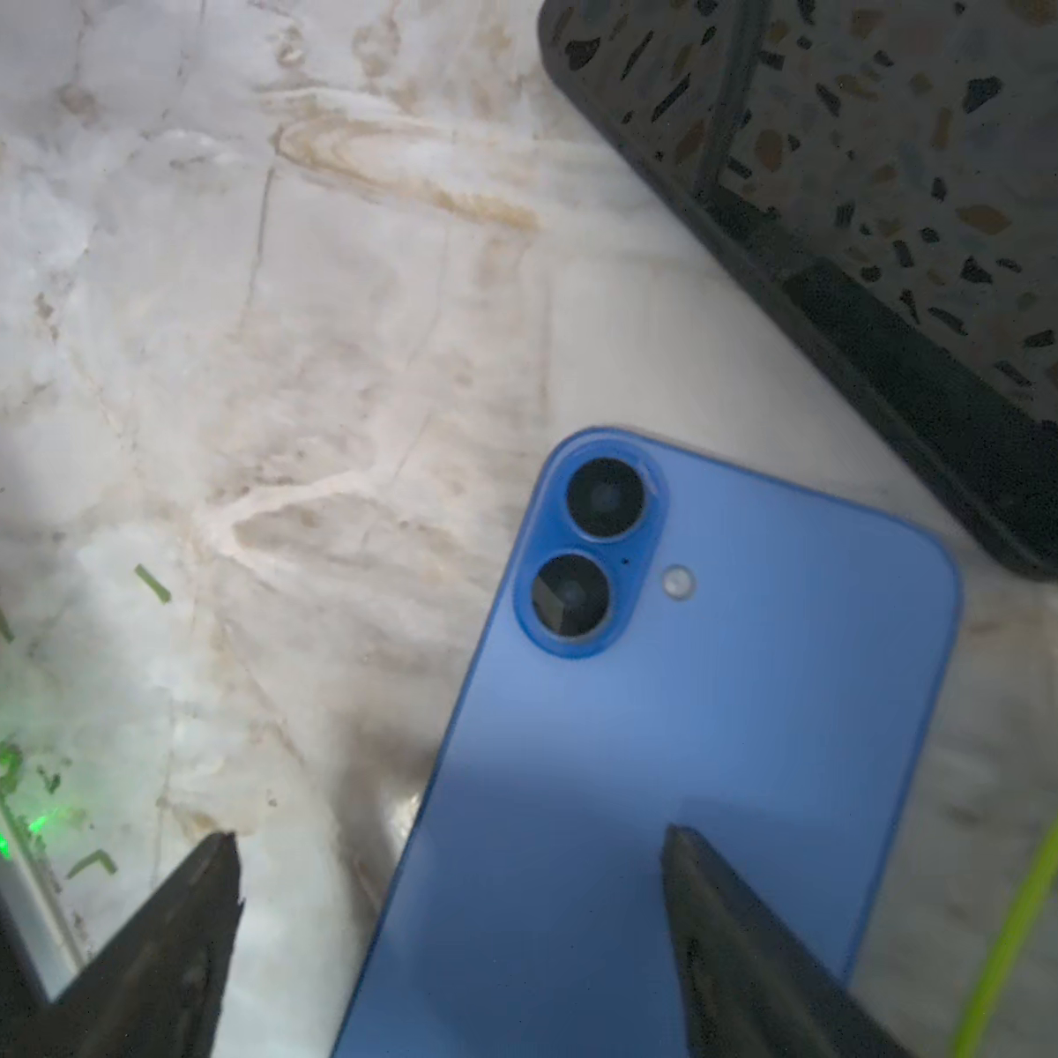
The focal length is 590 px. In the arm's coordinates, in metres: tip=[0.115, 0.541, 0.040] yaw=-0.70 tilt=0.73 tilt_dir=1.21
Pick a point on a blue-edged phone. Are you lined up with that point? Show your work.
Blue-edged phone: at (703, 681)
Spot straight below the gripper: (474, 843)
Error right in the image ≈ 0.040 m
Error up in the image ≈ 0.027 m
Image right, in the arm's axes = (cos(yaw), sin(yaw)) = (cos(-0.70), sin(-0.70)) = (0.765, -0.644)
Image up, in the arm's axes = (-sin(yaw), cos(yaw)) = (0.644, 0.765)
Move = error right · image right + error up · image up = 0.040 · (0.765, -0.644) + 0.027 · (0.644, 0.765) = (0.048, -0.005) m
Goal = tip + move = (0.115, 0.541) + (0.048, -0.005) = (0.163, 0.536) m
Length of the move = √(0.048² + (-0.005)²) = 0.048 m
Lined up (within 0.02 m)? 0.048 ≥ 0.02, so no
